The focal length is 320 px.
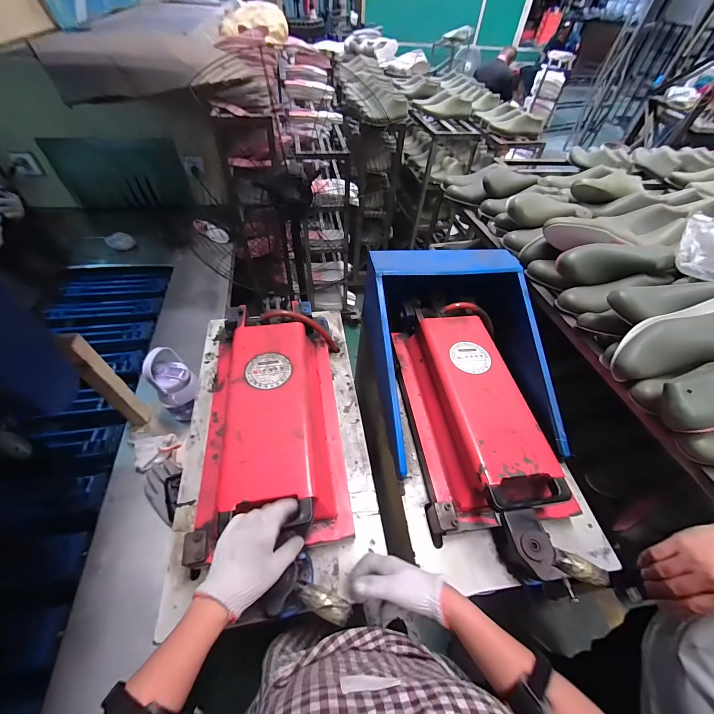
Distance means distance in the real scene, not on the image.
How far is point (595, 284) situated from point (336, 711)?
35.52 inches

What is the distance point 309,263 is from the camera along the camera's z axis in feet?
5.844

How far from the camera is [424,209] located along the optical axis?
1.932 meters

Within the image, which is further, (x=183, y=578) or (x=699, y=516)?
(x=699, y=516)

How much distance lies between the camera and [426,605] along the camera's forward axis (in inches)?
17.49

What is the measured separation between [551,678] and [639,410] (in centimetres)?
49.3

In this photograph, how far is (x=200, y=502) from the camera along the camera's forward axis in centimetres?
59.9

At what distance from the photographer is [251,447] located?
57.4 centimetres

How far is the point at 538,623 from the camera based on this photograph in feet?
3.944

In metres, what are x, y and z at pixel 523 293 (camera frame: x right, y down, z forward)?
(0.436, -0.167, 0.825)

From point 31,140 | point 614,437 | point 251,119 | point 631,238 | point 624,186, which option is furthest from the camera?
point 31,140

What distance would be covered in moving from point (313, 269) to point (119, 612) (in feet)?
5.422

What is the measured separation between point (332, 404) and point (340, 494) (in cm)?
20.6

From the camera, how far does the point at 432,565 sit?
0.590 metres

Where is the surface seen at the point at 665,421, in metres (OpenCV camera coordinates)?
(0.556, 0.117, 0.568)

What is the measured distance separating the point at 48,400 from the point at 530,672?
86.9 cm

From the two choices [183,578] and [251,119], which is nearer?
[183,578]

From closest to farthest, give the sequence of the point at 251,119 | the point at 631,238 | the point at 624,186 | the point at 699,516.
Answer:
the point at 699,516 → the point at 631,238 → the point at 624,186 → the point at 251,119

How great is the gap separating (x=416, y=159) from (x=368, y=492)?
202.1 cm

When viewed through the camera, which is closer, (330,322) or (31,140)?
(330,322)

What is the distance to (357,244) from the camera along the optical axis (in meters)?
2.060

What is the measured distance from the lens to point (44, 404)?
0.583 meters

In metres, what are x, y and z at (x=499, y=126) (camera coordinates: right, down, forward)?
(0.766, -1.243, 1.696)
